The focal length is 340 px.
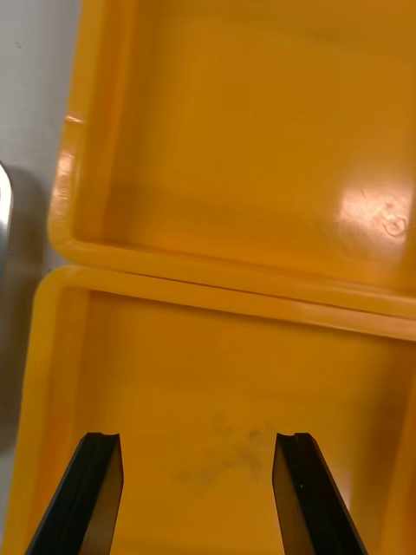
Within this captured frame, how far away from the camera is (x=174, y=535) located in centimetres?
31.0

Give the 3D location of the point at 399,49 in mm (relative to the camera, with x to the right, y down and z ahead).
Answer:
(173, -198, 295)

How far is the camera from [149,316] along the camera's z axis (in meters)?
0.298

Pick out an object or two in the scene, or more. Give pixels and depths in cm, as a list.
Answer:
- bin [225, 365]: 30.3 cm

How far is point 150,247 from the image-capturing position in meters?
0.294

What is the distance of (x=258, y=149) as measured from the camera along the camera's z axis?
0.294 metres

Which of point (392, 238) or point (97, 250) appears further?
point (392, 238)

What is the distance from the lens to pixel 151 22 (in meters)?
0.283

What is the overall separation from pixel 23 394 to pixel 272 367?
0.653ft

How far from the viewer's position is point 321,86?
293 mm

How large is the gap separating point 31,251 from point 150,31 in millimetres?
211

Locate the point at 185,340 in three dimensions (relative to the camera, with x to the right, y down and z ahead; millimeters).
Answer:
(-14, 55, 301)

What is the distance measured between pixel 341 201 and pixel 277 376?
0.541 ft

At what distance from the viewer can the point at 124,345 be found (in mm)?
299

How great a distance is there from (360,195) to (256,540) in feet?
1.080

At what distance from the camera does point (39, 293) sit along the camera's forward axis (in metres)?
0.228

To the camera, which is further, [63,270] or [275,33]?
[275,33]
